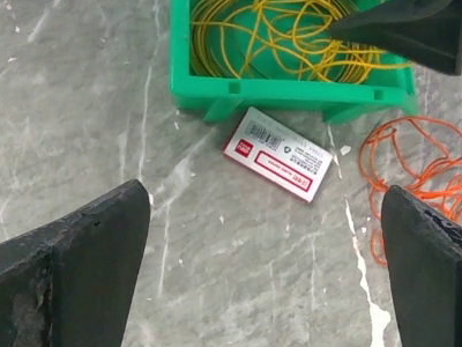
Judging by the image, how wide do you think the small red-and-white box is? About 3.7 centimetres across.
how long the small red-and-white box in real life Looks like 7.0 centimetres.
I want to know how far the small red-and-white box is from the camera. 34.1 centimetres, roughly.
